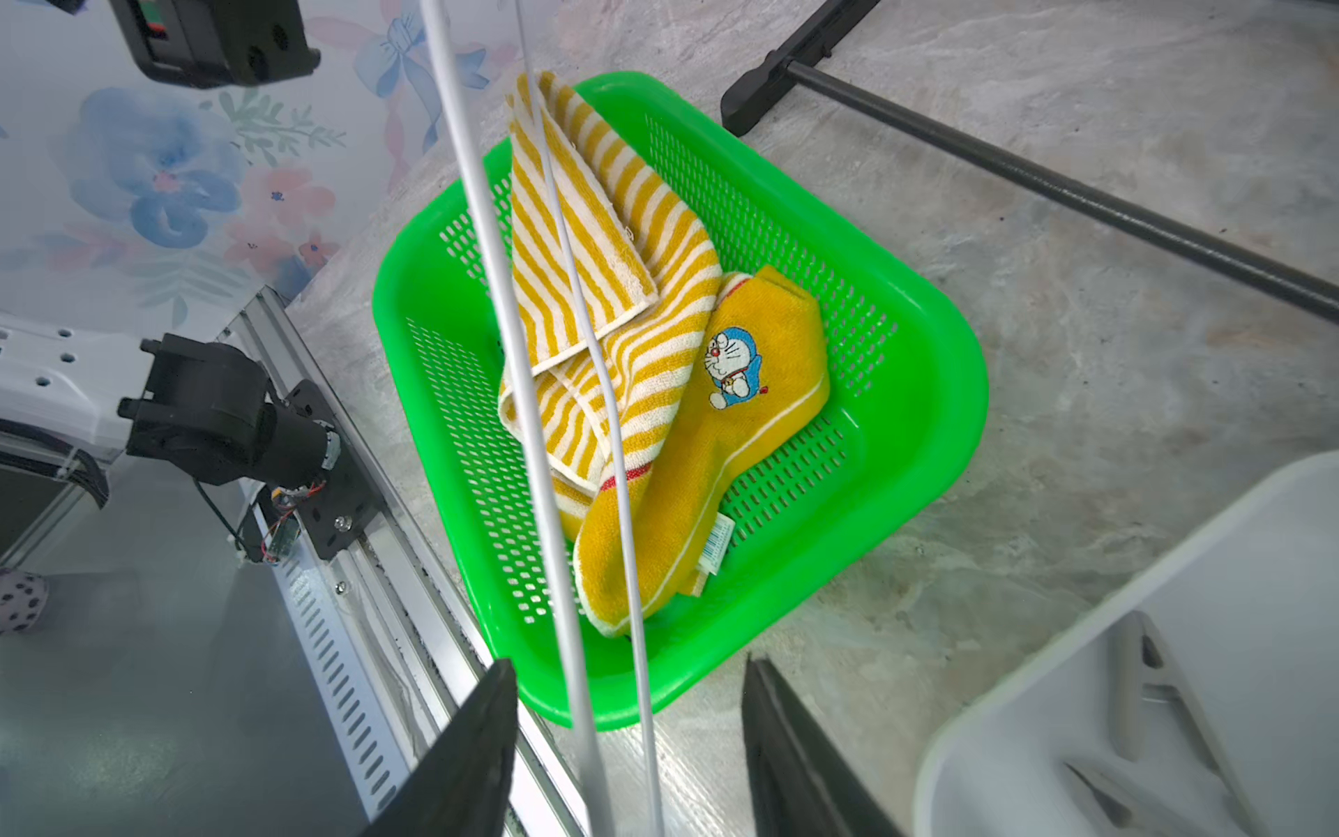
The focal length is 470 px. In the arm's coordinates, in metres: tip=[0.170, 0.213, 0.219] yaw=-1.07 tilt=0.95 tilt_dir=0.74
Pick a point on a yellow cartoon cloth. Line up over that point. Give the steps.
Yellow cartoon cloth: at (724, 435)
Going straight down, the gripper lands at: (756, 671)
Gap right in the picture ≈ -0.003 m
Gap up in the picture ≈ 0.125 m
Picture right, in the arm's axes = (cos(yaw), sin(yaw)) = (cos(-1.07), sin(-1.07)) = (0.480, -0.877)
Picture up, in the arm's axes = (-sin(yaw), cos(yaw)) = (0.877, 0.480)
Move = gap right × picture right + gap up × picture up = -0.003 × (0.480, -0.877) + 0.125 × (0.877, 0.480) = (0.108, 0.063) m
Target = tip + move = (0.170, 0.213) + (0.108, 0.063) = (0.278, 0.276) m
Distance to move = √(0.108² + 0.063²) = 0.125 m
Already lined up (within 0.02 m)? 0.125 ≥ 0.02, so no
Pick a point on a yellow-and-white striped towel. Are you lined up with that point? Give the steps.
Yellow-and-white striped towel: at (579, 238)
Going straight down, the gripper lands at: (756, 671)
Gap right in the picture ≈ -0.074 m
Gap up in the picture ≈ 0.229 m
Picture right, in the arm's axes = (cos(yaw), sin(yaw)) = (cos(-1.07), sin(-1.07)) = (0.480, -0.877)
Picture up, in the arm's axes = (-sin(yaw), cos(yaw)) = (0.877, 0.480)
Move = gap right × picture right + gap up × picture up = -0.074 × (0.480, -0.877) + 0.229 × (0.877, 0.480) = (0.165, 0.175) m
Target = tip + move = (0.170, 0.213) + (0.165, 0.175) = (0.335, 0.388) m
Distance to move = √(0.165² + 0.175²) = 0.241 m
Lined up (within 0.02 m)? 0.241 ≥ 0.02, so no
